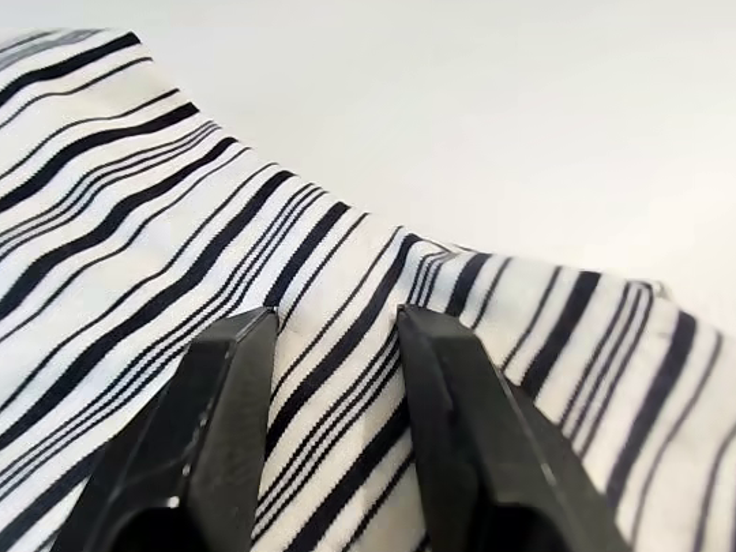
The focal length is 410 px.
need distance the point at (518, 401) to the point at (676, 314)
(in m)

0.053 meters

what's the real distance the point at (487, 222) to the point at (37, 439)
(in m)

0.122 meters

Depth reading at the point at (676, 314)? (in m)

0.092 meters

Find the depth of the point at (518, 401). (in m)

0.064 meters

